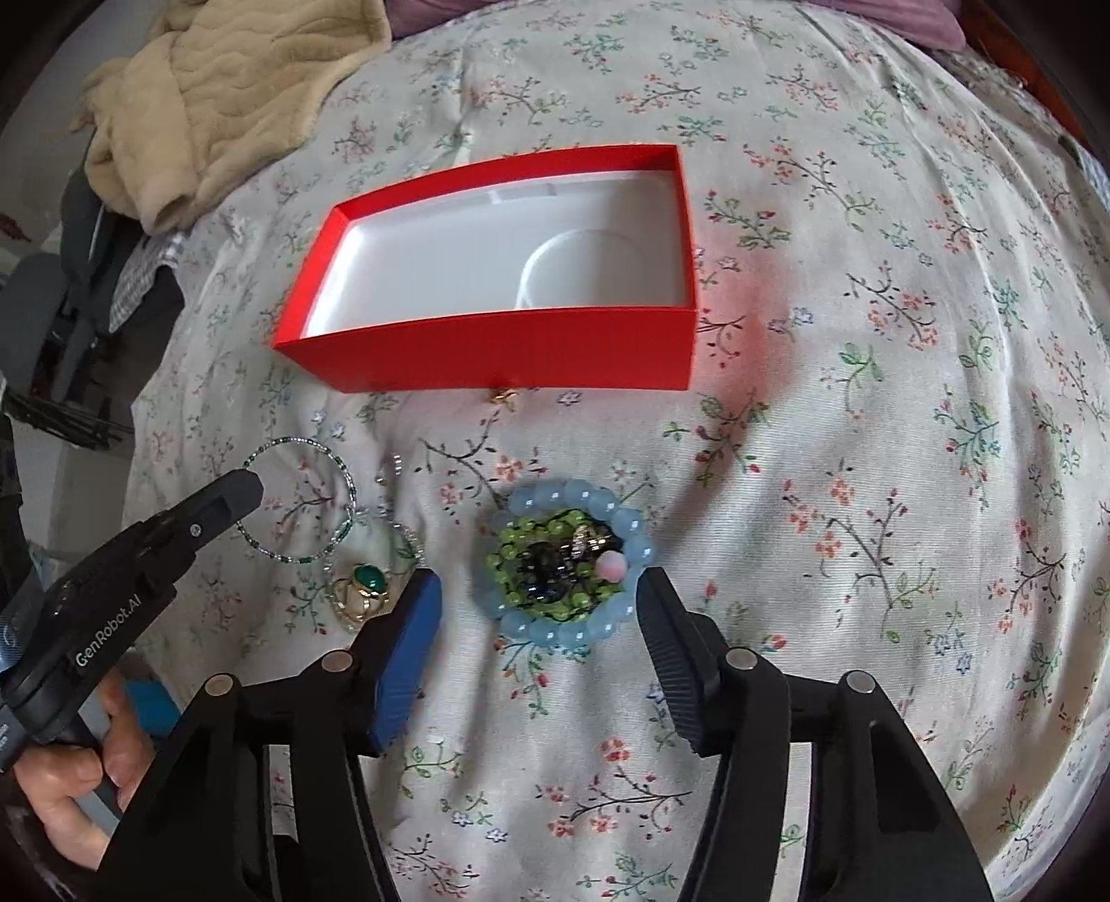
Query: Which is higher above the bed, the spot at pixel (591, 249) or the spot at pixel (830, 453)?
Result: It's the spot at pixel (591, 249).
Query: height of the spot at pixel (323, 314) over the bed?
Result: It's 0.037 m up.
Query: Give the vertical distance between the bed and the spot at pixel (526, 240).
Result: Its height is 0.028 m.
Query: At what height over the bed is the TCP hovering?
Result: The tips are 0.030 m up.
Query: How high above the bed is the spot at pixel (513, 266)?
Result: Its height is 0.028 m.
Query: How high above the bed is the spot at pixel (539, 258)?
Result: It's 0.026 m up.
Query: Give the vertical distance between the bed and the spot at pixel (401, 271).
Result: Its height is 0.030 m.
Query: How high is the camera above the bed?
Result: The camera is at 0.159 m.
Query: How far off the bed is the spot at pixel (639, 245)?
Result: It's 0.030 m up.
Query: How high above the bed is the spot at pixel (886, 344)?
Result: It's 0.000 m up.
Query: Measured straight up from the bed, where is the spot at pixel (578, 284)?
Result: Its height is 0.026 m.
